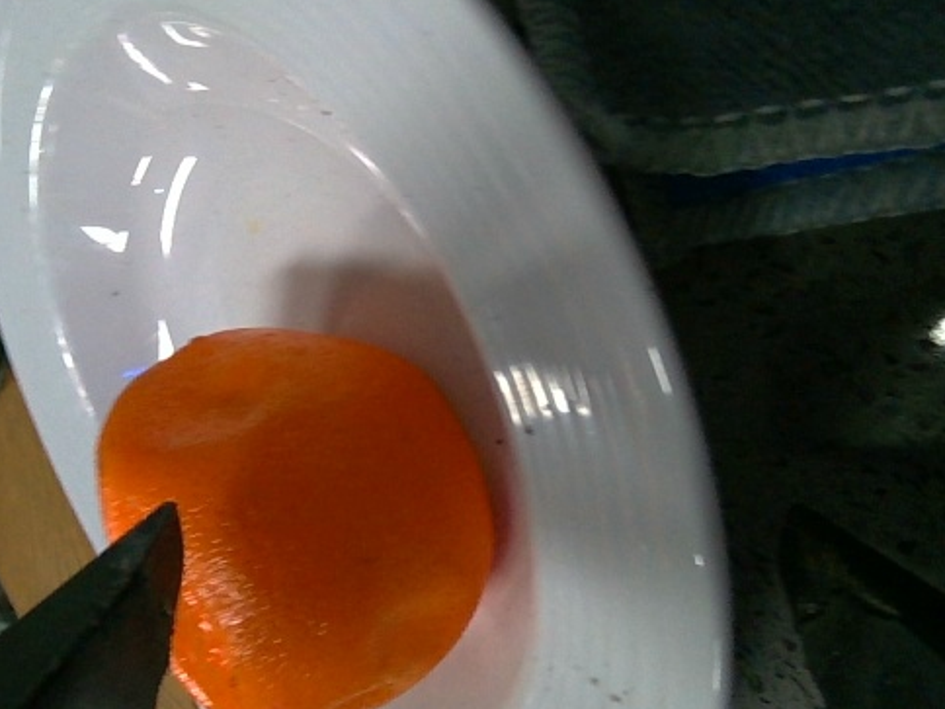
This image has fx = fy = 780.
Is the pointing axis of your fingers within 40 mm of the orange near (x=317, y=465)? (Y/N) Y.
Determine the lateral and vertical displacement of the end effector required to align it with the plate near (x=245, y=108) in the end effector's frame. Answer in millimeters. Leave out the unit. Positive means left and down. [38, -34]
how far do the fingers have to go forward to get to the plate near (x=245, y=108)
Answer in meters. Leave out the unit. 0.079
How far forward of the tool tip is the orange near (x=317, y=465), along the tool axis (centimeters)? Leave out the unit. 1.6
